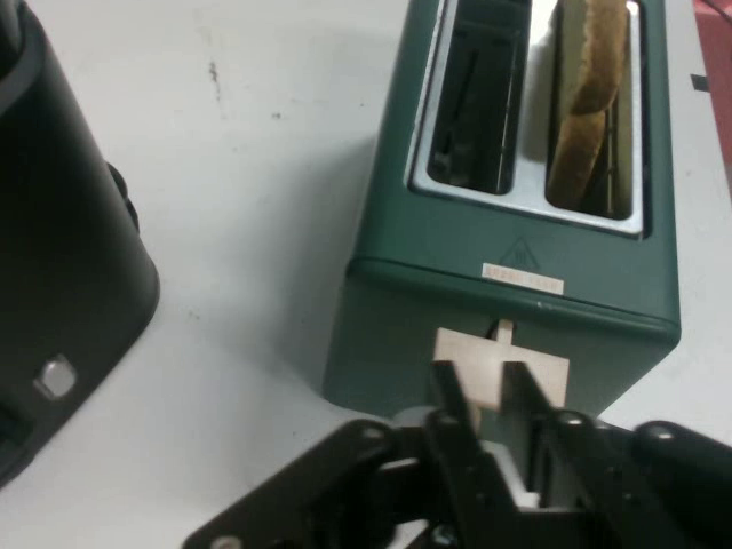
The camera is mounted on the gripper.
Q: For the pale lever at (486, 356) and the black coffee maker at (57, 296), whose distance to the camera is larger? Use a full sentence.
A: Checking the pale lever at (486, 356) against the black coffee maker at (57, 296), the farther from the camera turns out to be the black coffee maker.
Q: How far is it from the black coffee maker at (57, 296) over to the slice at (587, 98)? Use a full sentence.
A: A straight line from the black coffee maker at (57, 296) to the slice at (587, 98) would be 24.1 centimetres long.
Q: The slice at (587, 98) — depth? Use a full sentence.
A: The distance between the lens and the slice at (587, 98) is 27.2 centimetres.
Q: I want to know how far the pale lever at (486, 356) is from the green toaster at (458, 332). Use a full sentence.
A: The 3D distance between the pale lever at (486, 356) and the green toaster at (458, 332) comes to 2.0 centimetres.
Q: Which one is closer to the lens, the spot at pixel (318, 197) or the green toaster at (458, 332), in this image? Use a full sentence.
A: Between the spot at pixel (318, 197) and the green toaster at (458, 332), the one that comes first in depth is the green toaster at (458, 332).
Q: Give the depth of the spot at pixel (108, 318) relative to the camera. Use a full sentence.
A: Along the camera's viewing axis, the spot at pixel (108, 318) is 36.0 centimetres out.
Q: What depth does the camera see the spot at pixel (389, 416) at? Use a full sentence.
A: The camera is separated from the spot at pixel (389, 416) by 38.3 centimetres.
